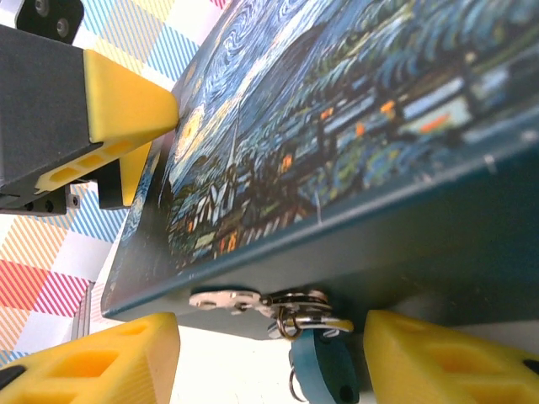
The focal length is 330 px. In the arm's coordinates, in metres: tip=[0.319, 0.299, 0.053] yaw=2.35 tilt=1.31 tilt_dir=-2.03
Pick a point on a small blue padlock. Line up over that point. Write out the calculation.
Small blue padlock: pixel (324, 370)
Where the gripper would land: (312, 339)
Gap right in the image: about -0.001 m
Gap up in the image: about -0.008 m
Image right, in the arm's axes = (cos(yaw), sin(yaw)) = (cos(2.35), sin(2.35)) = (-0.703, 0.711)
Image up, in the arm's axes = (-sin(yaw), cos(yaw)) = (-0.711, -0.703)
Move = gap right * image right + gap up * image up = -0.001 * (-0.703, 0.711) + (-0.008) * (-0.711, -0.703) = (0.006, 0.005) m
Goal = tip + move = (0.319, 0.299) + (0.006, 0.005) = (0.325, 0.304) m
Length of the move = sqrt(0.006^2 + 0.005^2) = 0.008 m
Lined up before moving (within 0.02 m)? 0.008 < 0.02, so yes
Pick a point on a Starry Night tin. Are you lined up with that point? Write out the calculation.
Starry Night tin: pixel (354, 110)
Where the gripper would land: (312, 339)
Gap right in the image: about 0.057 m
Gap up in the image: about 0.011 m
Image right, in the arm's axes = (cos(yaw), sin(yaw)) = (cos(2.35), sin(2.35)) = (-0.703, 0.711)
Image up, in the arm's axes = (-sin(yaw), cos(yaw)) = (-0.711, -0.703)
Move = gap right * image right + gap up * image up = 0.057 * (-0.703, 0.711) + 0.011 * (-0.711, -0.703) = (-0.048, 0.033) m
Goal = tip + move = (0.319, 0.299) + (-0.048, 0.033) = (0.271, 0.332) m
Length of the move = sqrt((-0.048)^2 + 0.033^2) = 0.058 m
Lined up (within 0.02 m)? 0.058 >= 0.02, so no
